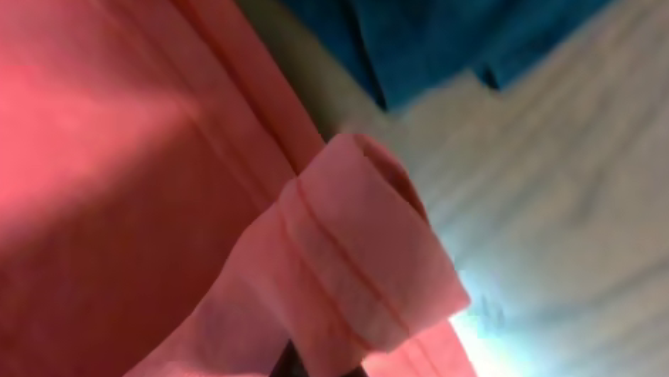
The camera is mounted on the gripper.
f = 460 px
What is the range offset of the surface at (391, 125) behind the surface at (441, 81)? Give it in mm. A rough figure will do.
22 mm
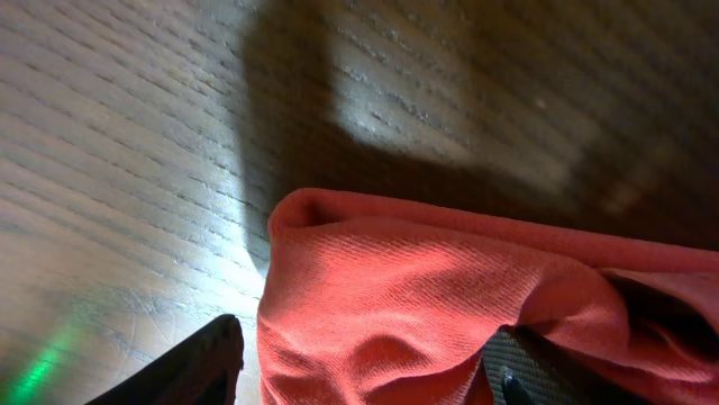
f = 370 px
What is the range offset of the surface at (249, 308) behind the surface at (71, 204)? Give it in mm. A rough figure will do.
25 mm
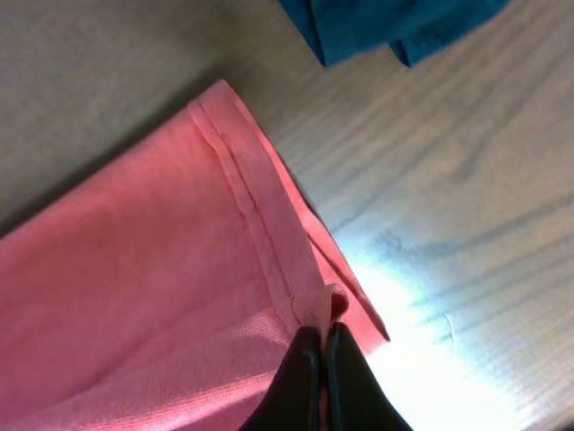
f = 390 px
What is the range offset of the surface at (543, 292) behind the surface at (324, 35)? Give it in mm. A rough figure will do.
69 mm
